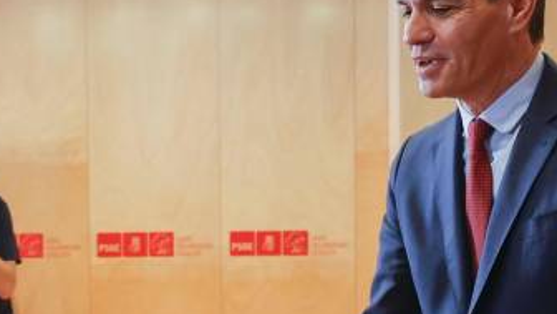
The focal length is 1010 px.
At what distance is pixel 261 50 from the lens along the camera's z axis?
4838 mm

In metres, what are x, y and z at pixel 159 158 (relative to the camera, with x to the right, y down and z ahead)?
(-0.57, 0.01, 4.80)

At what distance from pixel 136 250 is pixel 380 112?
1.33m

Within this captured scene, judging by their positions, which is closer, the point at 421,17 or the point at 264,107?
the point at 421,17

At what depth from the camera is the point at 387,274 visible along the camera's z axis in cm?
183

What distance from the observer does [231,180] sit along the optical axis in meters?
4.81

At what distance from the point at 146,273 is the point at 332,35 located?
1428mm

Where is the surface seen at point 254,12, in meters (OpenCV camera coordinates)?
(-0.12, -0.68, 4.84)

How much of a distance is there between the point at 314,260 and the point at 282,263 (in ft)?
0.49

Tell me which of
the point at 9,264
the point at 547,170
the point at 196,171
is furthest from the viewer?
the point at 196,171

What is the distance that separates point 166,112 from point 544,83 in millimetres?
3302

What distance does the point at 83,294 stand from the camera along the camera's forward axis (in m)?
4.76

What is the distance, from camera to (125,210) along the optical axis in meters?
4.79

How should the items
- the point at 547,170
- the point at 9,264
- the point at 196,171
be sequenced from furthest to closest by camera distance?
the point at 196,171, the point at 9,264, the point at 547,170

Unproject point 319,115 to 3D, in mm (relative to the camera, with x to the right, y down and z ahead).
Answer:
(188, -194, 4837)

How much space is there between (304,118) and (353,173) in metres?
0.35

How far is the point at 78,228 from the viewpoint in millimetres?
4773

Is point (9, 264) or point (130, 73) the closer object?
point (9, 264)

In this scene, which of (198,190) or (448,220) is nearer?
(448,220)

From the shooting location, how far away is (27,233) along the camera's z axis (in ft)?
15.6

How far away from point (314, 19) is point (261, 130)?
0.58 m

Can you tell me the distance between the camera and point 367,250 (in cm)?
482

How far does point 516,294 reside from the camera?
1497 millimetres
